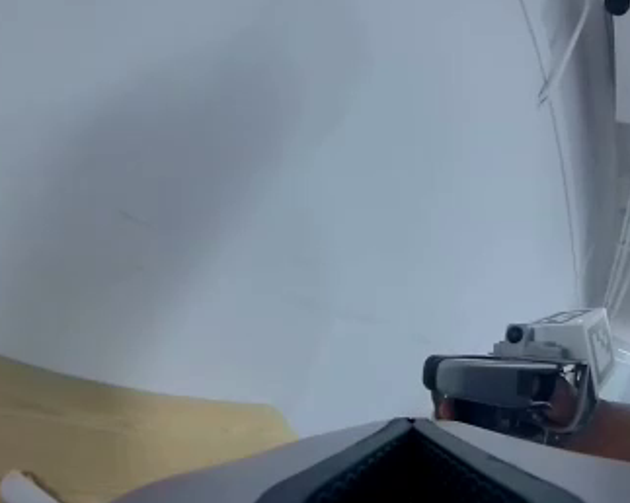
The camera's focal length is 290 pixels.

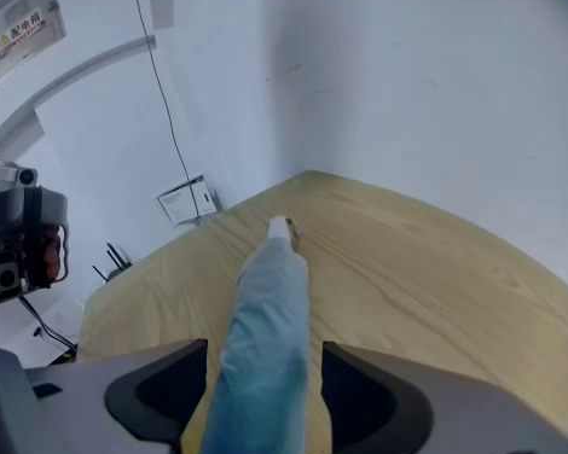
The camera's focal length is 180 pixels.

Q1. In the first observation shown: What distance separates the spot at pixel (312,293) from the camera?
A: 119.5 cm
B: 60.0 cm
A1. B

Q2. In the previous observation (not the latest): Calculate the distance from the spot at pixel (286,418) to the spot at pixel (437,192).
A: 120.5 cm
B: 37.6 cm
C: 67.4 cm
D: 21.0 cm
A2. C

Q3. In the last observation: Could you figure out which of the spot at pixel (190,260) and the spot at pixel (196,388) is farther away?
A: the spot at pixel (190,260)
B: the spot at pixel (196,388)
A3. A

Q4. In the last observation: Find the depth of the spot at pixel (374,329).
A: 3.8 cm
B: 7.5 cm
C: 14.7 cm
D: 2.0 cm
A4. C

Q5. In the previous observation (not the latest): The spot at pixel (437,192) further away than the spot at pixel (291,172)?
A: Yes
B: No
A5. A

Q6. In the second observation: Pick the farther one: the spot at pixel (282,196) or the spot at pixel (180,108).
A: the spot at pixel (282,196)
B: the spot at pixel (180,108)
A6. B

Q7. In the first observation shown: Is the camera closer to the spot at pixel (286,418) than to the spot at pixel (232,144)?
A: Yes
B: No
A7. B

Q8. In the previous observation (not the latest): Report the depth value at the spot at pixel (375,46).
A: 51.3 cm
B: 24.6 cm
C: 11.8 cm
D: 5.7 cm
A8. A

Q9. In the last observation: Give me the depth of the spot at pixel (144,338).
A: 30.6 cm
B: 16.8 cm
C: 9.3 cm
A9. B

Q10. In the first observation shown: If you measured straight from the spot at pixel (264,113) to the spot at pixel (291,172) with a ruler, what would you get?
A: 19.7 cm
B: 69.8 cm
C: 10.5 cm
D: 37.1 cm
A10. C

